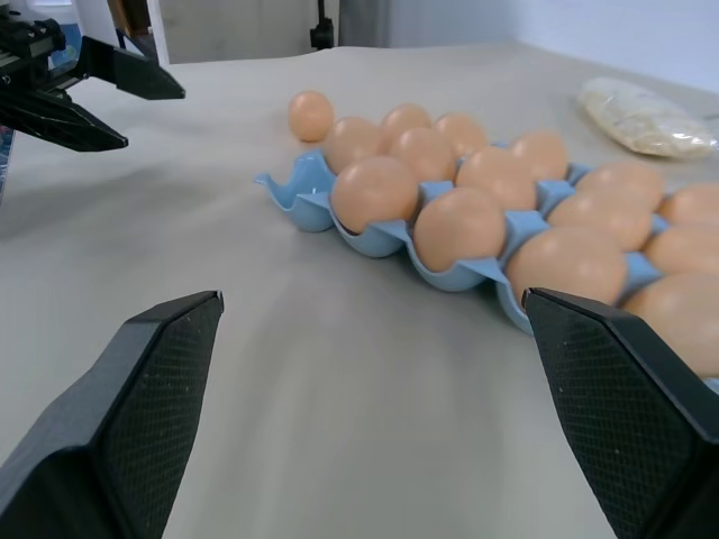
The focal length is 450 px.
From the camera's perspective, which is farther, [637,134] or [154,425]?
[637,134]

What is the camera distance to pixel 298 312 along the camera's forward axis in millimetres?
224

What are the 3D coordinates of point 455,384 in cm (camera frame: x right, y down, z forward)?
(4.3, 4.9, 18.7)

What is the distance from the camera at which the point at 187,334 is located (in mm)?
82

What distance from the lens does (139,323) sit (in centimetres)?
7.5

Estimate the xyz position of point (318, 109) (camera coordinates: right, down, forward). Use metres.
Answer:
(-0.029, -0.134, 0.370)

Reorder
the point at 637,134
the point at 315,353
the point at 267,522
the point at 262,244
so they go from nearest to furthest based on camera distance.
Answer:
the point at 267,522 → the point at 315,353 → the point at 262,244 → the point at 637,134

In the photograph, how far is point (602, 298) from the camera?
181mm

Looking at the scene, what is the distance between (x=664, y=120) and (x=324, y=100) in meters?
0.318

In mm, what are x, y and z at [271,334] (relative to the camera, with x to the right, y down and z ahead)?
(-38, 31, 210)

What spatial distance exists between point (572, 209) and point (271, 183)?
17.1 centimetres

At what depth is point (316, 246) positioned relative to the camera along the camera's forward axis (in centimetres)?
27.6

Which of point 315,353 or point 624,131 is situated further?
point 624,131

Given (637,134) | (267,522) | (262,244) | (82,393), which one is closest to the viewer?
(82,393)

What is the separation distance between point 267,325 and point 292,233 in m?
0.089

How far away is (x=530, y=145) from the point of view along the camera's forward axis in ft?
0.922

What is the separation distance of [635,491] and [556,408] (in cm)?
2.6

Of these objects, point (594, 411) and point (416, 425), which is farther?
point (416, 425)

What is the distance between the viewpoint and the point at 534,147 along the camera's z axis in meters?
0.280

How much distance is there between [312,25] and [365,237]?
96.0cm

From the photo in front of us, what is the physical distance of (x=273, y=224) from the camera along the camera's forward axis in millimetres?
296

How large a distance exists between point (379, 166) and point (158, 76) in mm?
193

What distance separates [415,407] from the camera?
0.176 metres
